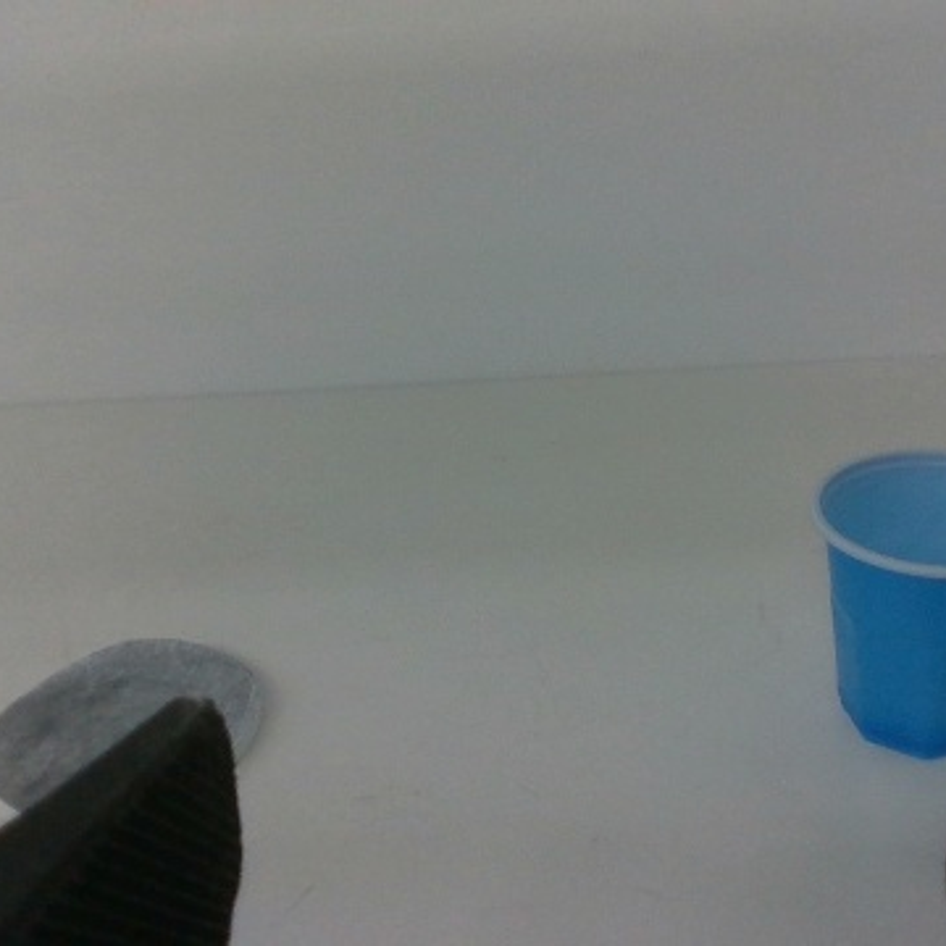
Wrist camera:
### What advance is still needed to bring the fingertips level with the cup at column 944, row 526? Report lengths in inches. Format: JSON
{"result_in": 9.5}

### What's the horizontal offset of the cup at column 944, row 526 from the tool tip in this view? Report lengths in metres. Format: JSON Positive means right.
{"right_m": 0.121}

